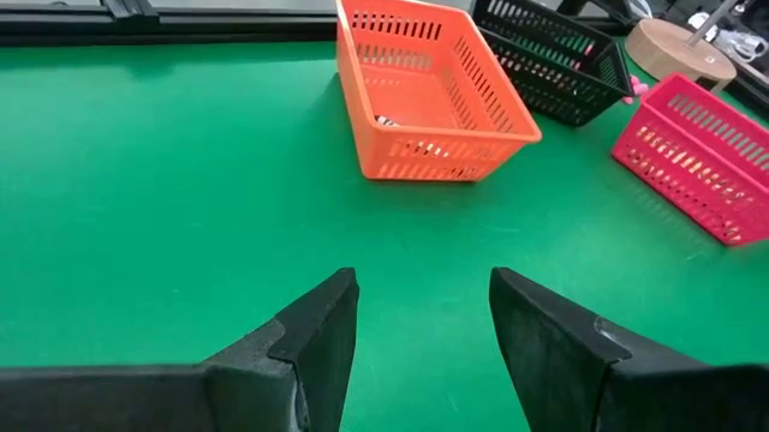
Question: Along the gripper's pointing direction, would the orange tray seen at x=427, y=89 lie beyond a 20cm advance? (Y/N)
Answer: Y.

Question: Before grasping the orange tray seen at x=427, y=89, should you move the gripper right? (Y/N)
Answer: Y.

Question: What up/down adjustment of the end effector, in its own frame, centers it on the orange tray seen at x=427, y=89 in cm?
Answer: Should be 4.6cm up.

